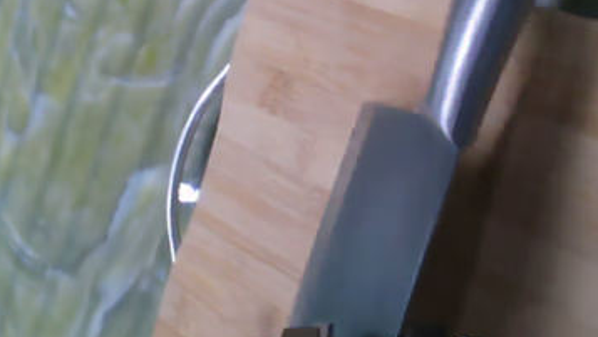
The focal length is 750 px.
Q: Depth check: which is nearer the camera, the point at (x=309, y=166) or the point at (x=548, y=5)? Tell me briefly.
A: Should be the point at (x=548, y=5).
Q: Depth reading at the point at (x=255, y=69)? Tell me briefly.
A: Its depth is about 34.7 centimetres.
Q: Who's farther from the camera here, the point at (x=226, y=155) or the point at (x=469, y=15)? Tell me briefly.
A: The point at (x=226, y=155), it's more distant.
